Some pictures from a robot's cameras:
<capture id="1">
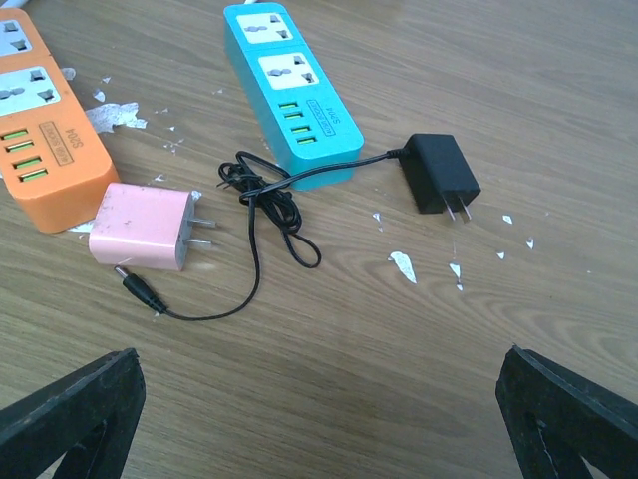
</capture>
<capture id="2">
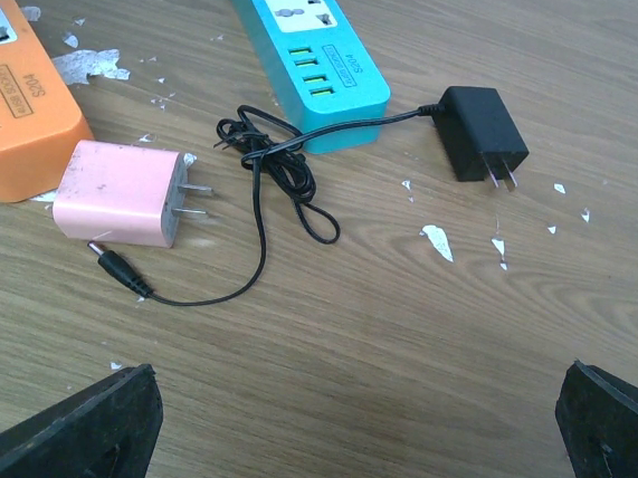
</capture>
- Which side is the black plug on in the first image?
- Right
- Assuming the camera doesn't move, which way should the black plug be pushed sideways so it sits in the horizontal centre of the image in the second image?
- Left
